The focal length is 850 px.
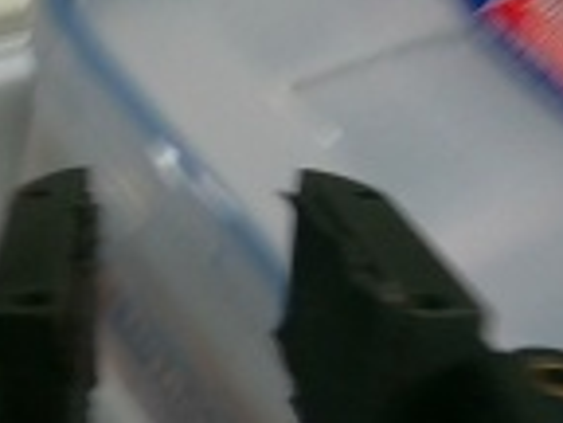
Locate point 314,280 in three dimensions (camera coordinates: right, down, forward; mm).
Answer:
(3, 8, 96)

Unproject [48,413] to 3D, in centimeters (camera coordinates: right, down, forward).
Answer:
(-2.2, 1.9, 7.7)

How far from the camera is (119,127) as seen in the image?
0.439ft

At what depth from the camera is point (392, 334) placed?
80mm

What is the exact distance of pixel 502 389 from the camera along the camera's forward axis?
75mm

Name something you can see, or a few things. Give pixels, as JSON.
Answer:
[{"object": "box", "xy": [498, 139]}]

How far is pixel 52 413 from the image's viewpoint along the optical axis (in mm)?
77

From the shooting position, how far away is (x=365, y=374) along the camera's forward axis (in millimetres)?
85

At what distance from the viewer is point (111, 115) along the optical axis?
5.27 inches

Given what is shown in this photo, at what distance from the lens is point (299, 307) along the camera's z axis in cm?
10.0

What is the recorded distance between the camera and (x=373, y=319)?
0.272 ft
